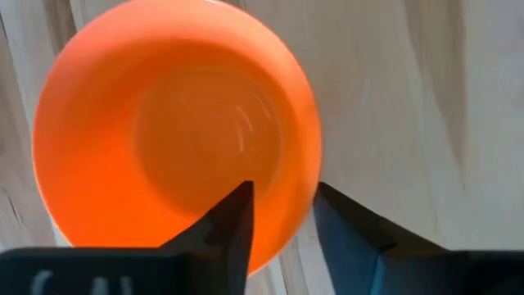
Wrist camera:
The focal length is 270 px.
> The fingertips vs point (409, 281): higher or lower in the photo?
In the photo, the fingertips appear higher than point (409, 281).
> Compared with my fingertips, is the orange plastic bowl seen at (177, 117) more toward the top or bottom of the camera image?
The orange plastic bowl seen at (177, 117) is closer to the top edge than the fingertips.
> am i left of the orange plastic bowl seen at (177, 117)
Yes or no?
No
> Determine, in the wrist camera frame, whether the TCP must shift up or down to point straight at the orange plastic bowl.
Up.
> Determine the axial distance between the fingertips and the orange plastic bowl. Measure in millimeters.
46 mm ahead.
